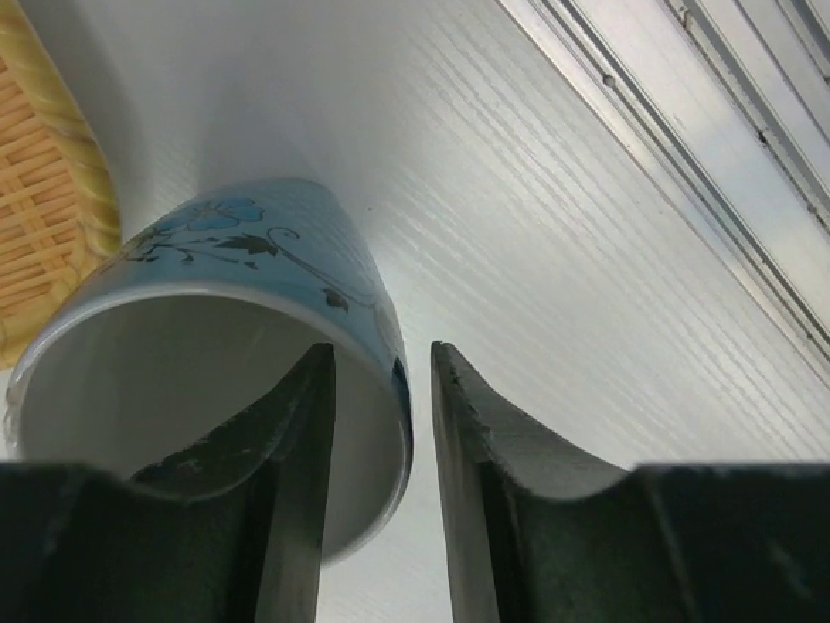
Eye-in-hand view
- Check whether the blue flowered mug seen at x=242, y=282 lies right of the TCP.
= no
